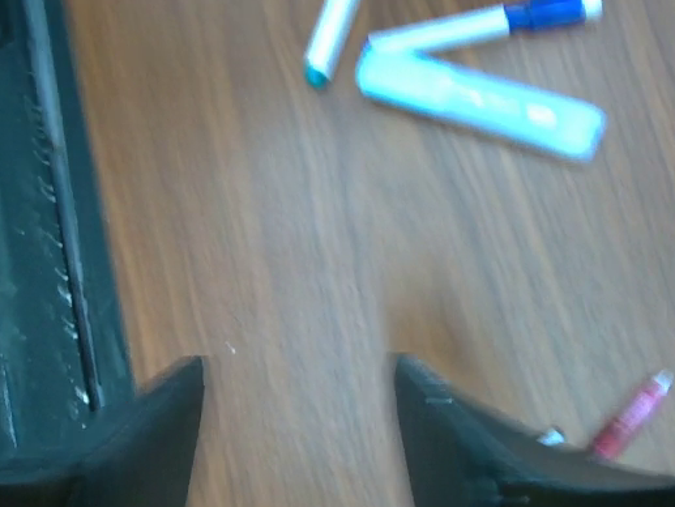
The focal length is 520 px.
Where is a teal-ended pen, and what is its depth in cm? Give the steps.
Pixel: (319, 72)
Edges: (315, 26), (344, 37)
Apparent size = √((344 - 315)² + (37 - 26)²) = 31 px
Real size ≈ 1.7 cm
Distance from the camera = focal length × real size / apparent size = 520 × 1.7 / 31 = 28.5 cm
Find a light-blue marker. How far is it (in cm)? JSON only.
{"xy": [482, 98], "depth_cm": 24.4}
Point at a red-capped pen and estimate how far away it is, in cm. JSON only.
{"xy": [632, 414], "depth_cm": 23.1}
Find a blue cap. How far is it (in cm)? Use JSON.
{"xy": [550, 7], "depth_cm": 24.0}
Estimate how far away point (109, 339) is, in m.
0.33
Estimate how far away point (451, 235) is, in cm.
26.3
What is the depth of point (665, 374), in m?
0.23
